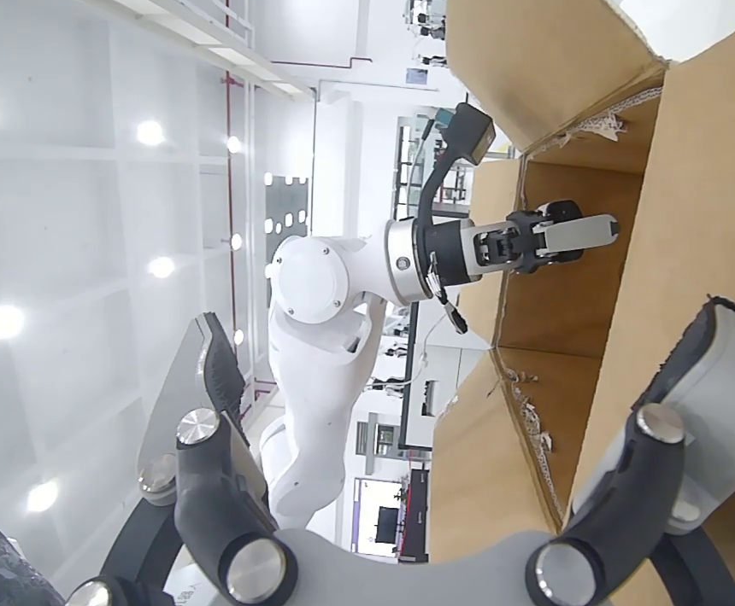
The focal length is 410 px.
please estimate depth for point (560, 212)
0.33 m.
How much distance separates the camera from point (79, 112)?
3.82 m.
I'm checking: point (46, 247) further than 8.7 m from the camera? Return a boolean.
False
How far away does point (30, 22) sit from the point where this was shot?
3.31 m.
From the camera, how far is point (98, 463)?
4.53 m.
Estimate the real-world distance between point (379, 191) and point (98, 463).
4.32 m.
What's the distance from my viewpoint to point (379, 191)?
5.74 m.
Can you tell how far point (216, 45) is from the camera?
4.58 m.
